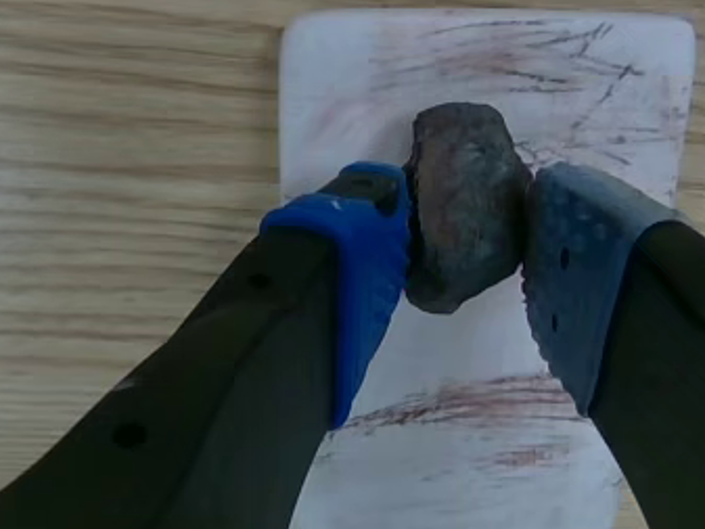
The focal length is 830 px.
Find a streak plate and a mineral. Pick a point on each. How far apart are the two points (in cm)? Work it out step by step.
Streak plate: at (348, 90), depth ~ 12.1 cm
Mineral: at (465, 203), depth ~ 13.3 cm
Offset across the image ~ 2.5 cm
Depth offset = 13.3 - 12.1 = 1.2 cm
Total distance = sqrt(offset across the image**2 + depth offset**2) = sqrt(2.5**2 + 1.2**2) = 2.8 cm
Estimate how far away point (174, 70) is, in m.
0.124
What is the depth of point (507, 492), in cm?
14.5
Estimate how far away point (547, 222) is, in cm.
12.7
